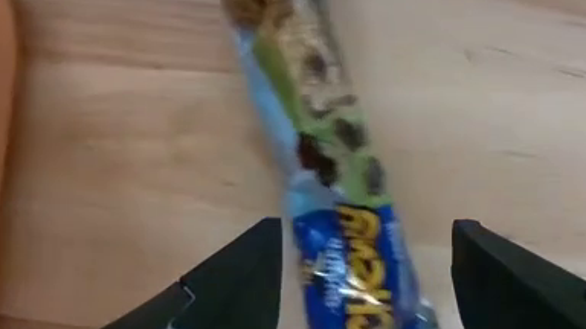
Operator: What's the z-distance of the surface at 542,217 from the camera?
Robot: 13 cm
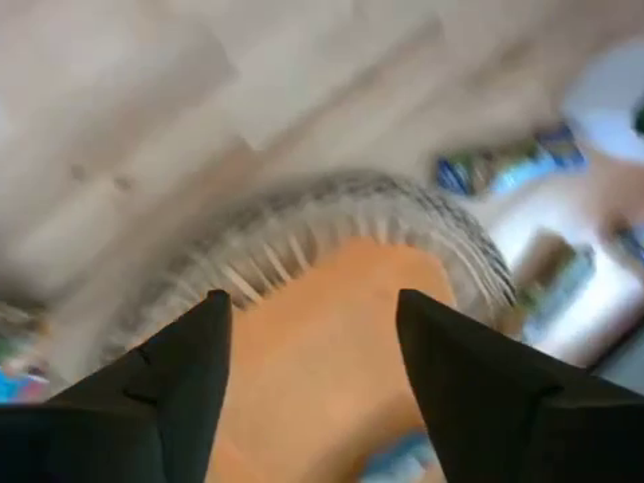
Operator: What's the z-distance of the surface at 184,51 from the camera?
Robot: 23 cm
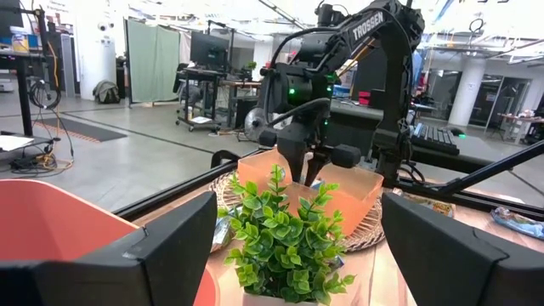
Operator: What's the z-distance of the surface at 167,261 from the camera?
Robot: 7 cm
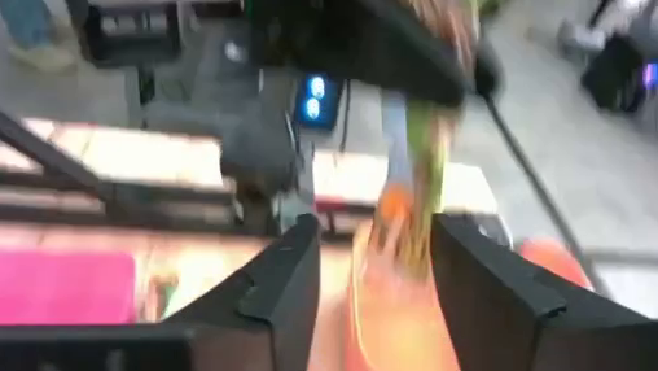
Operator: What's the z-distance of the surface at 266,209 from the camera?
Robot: 55 cm
